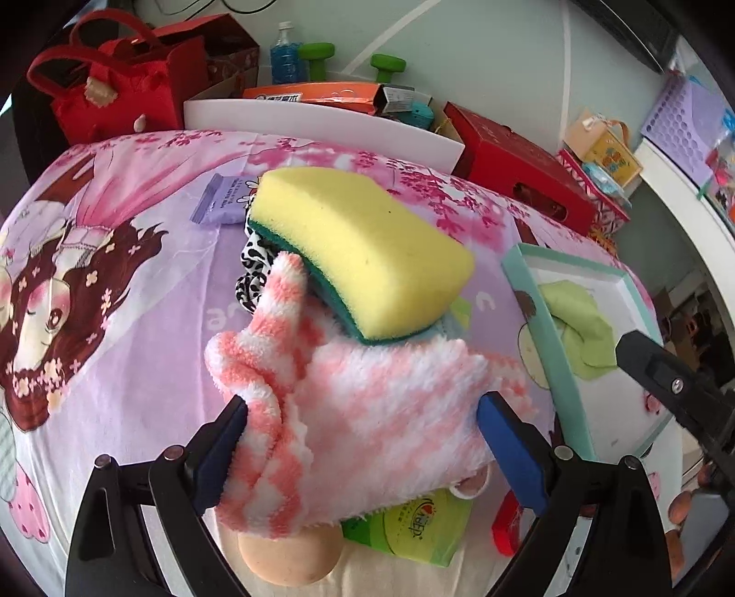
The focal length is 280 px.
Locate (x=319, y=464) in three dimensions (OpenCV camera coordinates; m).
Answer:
(-0.016, 0.052, 0.089)

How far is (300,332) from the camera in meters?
0.109

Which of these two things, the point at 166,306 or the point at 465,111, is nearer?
the point at 166,306

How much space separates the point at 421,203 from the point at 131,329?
0.274 metres

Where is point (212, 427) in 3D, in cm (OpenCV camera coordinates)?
(-5.0, 3.6, 7.6)

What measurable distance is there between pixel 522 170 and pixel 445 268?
1.425ft

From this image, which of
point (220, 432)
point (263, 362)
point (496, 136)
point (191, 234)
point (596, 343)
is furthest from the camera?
point (496, 136)

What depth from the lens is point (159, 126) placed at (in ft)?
0.848

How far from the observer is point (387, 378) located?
0.101 meters

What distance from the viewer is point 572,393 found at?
0.165 metres

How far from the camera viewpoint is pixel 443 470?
3.87 inches

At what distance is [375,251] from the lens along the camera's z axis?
0.311 ft

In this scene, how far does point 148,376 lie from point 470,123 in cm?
56.6

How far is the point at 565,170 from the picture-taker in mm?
503

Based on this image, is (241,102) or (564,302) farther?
(241,102)

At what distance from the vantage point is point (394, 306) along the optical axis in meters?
0.092

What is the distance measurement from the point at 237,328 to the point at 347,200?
0.097 meters

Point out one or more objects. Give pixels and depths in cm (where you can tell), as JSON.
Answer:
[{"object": "purple packet", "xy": [223, 199], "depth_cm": 18.4}, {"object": "black-and-white spotted cloth", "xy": [252, 271], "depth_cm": 13.5}, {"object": "red bag", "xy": [120, 92]}, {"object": "pink-and-white fluffy cloth", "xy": [367, 413], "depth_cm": 9.8}, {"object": "yellow sponge", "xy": [362, 248], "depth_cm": 9.6}]
